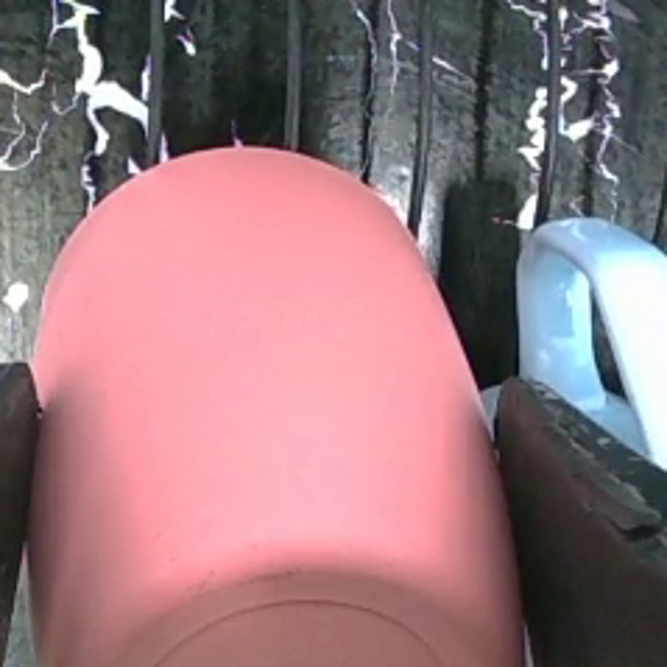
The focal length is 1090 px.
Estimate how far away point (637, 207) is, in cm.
25.2
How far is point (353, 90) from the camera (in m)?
0.24
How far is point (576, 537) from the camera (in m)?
0.11
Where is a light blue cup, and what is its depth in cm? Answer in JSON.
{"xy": [587, 266], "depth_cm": 18.5}
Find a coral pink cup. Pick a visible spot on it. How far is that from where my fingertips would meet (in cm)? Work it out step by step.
Where the fingertips would meet: at (277, 403), depth ≈ 14.9 cm
Coral pink cup: at (277, 620), depth ≈ 11.2 cm
Forward = object depth - fingertip depth = 11.2 - 14.9 = -3.7 cm
Right of the fingertips ≈ 0.0 cm
Down from the fingertips ≈ 1.8 cm
Straight-line distance = √(forward² + right² + down²) = √((-3.7)² + 0.0² + 1.8²) = 4.1 cm
